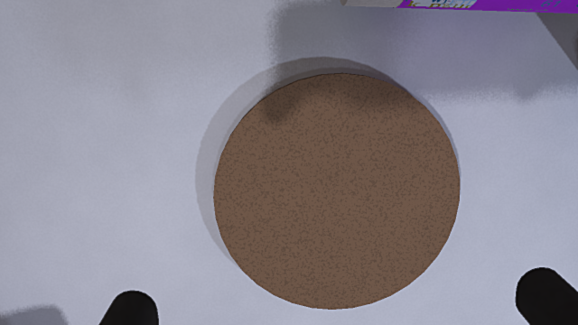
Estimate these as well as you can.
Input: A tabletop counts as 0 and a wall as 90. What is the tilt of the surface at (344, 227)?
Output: 0 degrees
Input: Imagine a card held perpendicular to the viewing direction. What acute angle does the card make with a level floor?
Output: 14 degrees
